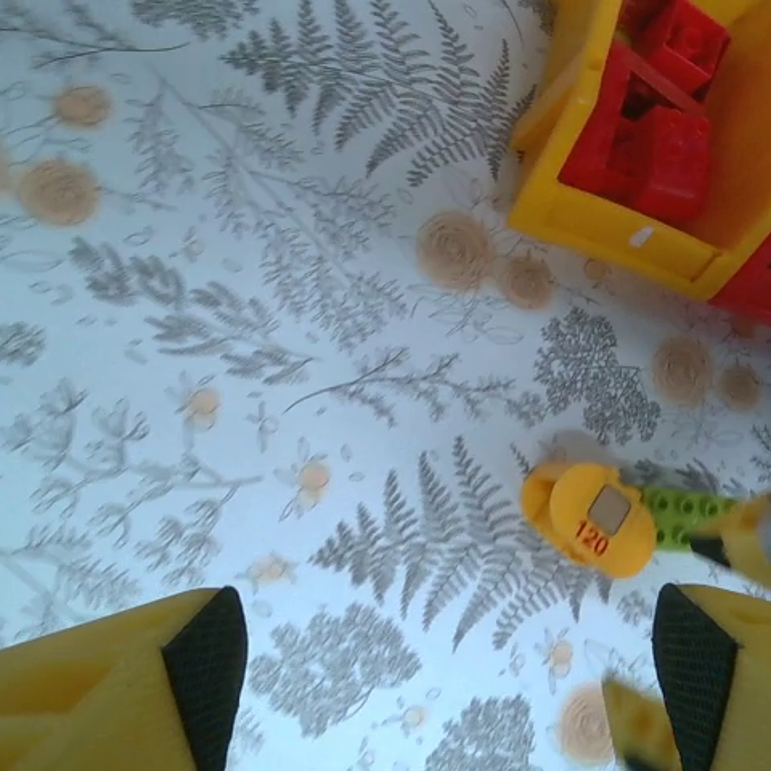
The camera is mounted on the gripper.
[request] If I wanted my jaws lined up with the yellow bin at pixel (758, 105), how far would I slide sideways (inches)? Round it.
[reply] right 6 inches
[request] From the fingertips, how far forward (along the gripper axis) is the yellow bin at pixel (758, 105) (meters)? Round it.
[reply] around 0.27 meters
